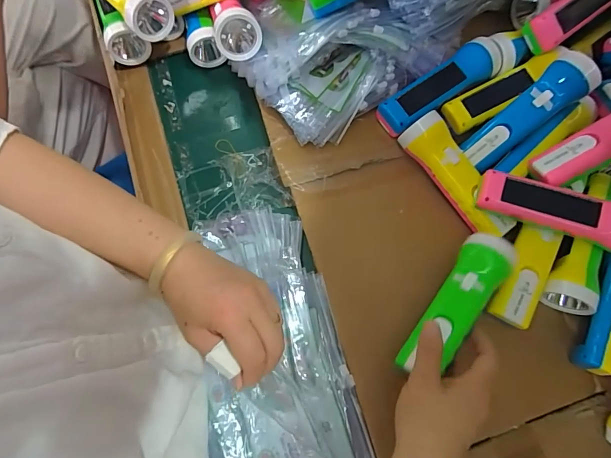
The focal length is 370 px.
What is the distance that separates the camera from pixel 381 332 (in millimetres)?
402

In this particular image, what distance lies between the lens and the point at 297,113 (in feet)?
1.45

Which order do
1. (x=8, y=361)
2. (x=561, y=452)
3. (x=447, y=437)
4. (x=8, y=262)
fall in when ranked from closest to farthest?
(x=8, y=361)
(x=8, y=262)
(x=447, y=437)
(x=561, y=452)

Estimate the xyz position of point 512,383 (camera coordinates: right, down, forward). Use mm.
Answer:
(224, 167, 400)

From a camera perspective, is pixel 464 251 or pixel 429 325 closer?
pixel 429 325

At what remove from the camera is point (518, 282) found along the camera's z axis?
39.0cm

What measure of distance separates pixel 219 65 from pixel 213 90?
35 millimetres

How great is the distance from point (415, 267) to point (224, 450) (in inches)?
10.88

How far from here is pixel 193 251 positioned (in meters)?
0.33

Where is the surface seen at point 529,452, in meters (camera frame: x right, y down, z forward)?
(0.228, 0.228, 0.375)

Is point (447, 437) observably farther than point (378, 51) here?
No

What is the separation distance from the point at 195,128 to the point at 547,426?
0.54m

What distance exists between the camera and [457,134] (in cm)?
45.3

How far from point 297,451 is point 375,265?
0.21 meters

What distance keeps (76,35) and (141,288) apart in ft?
2.16

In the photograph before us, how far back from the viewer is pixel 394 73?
455 mm

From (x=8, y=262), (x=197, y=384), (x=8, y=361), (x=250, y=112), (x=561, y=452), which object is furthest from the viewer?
(x=250, y=112)

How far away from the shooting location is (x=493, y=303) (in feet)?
1.28

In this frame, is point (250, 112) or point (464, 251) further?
point (250, 112)

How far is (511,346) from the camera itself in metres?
0.41

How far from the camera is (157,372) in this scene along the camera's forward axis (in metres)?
0.29

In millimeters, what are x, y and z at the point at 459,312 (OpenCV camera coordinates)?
(149, 80, 356)

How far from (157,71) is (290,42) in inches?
8.31
